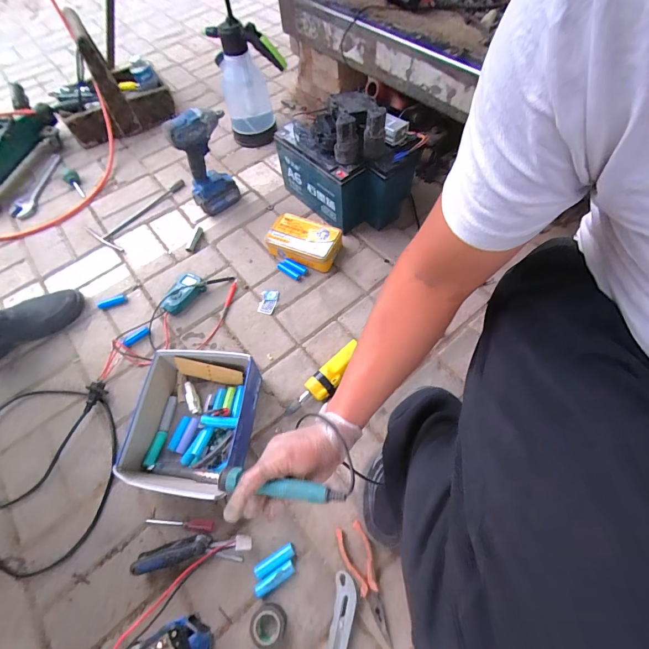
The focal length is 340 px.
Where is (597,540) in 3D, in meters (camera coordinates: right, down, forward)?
(0.169, 0.134, 0.210)

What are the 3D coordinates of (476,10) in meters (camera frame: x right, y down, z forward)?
(0.336, -0.692, 0.749)

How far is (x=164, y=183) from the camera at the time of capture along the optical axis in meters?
1.003

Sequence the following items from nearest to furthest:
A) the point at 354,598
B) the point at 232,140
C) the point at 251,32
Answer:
the point at 354,598 → the point at 251,32 → the point at 232,140

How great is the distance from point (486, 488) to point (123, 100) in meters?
1.375

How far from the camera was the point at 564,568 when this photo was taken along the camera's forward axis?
0.687ft

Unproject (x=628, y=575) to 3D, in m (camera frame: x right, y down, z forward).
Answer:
(0.175, 0.145, 0.196)

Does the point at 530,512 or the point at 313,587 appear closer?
the point at 530,512

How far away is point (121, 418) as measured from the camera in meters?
0.686

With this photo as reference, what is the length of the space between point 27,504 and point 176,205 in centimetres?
77.5

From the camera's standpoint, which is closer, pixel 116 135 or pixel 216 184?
pixel 216 184

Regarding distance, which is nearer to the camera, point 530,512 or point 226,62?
point 530,512

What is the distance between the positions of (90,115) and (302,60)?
2.265ft

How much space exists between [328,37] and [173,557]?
1202mm

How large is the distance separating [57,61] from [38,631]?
2.000 meters

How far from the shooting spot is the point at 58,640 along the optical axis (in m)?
0.517

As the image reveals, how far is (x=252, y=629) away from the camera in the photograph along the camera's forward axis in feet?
1.597

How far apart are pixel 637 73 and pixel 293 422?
60.5 cm

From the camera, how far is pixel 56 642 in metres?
0.516

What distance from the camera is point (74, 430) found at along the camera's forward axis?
0.665 metres

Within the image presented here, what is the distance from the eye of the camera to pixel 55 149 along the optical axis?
3.656 feet

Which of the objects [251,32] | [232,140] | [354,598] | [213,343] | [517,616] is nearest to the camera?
[517,616]

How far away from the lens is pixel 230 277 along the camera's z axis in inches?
32.78
